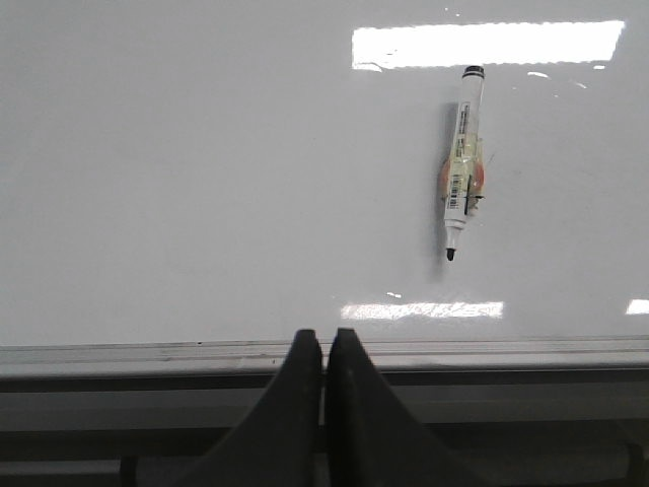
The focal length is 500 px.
(1) Order the spot at pixel 271,427 and the marker at 462,161 by distance to the camera: which is closest?
Solution: The spot at pixel 271,427, I think.
(2) Order the spot at pixel 590,136 and the spot at pixel 392,455 by distance to the camera: which is closest?
Solution: The spot at pixel 392,455, I think.
(3) Depth reading at the spot at pixel 259,292 (centimetres)?
Solution: Looks like 33.2 centimeters.
(4) how far away is the marker at 462,161 from the spot at pixel 474,177
Give it in centimetres.
Solution: Straight line: 1.3 centimeters.
